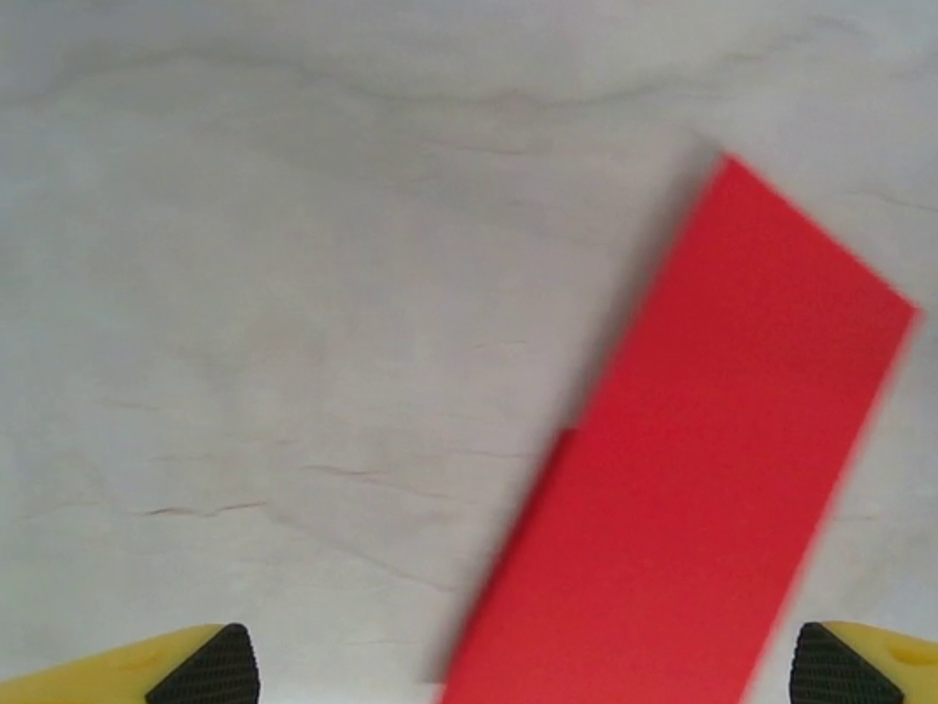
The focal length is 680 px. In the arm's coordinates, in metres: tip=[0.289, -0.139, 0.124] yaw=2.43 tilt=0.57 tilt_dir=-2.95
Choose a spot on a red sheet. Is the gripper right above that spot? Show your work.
Red sheet: pixel (683, 520)
Where the gripper would land: (377, 518)
Error right in the image ≈ 0.102 m
Error up in the image ≈ -0.008 m
Image right, in the arm's axes = (cos(yaw), sin(yaw)) = (cos(2.43), sin(2.43)) = (-0.757, 0.653)
Image up, in the arm's axes = (-sin(yaw), cos(yaw)) = (-0.653, -0.757)
Move = error right × image right + error up × image up = 0.102 × (-0.757, 0.653) + (-0.008) × (-0.653, -0.757) = (-0.072, 0.073) m
New position = tip + move = (0.289, -0.139) + (-0.072, 0.073) = (0.217, -0.066) m
Length of the move = √((-0.072)² + 0.073²) = 0.103 m
Lined up (within 0.02 m)? 0.103 ≥ 0.02, so no
